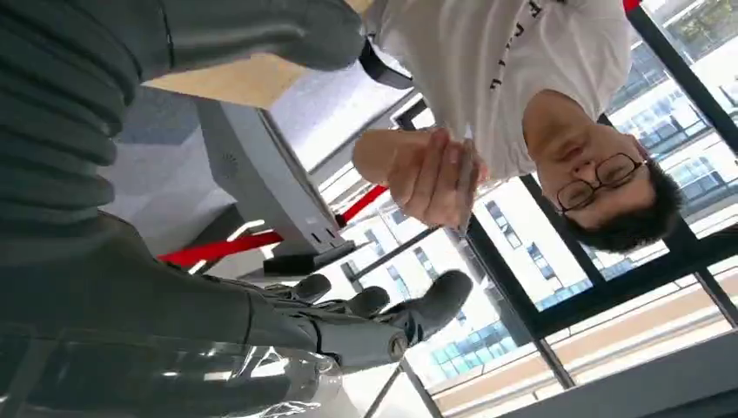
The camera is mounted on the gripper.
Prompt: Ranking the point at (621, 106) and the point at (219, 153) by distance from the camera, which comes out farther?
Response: The point at (621, 106)

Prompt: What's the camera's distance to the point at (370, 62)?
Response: 1.02m

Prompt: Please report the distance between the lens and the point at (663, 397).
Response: 2.65m

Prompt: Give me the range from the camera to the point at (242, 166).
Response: 1.38m

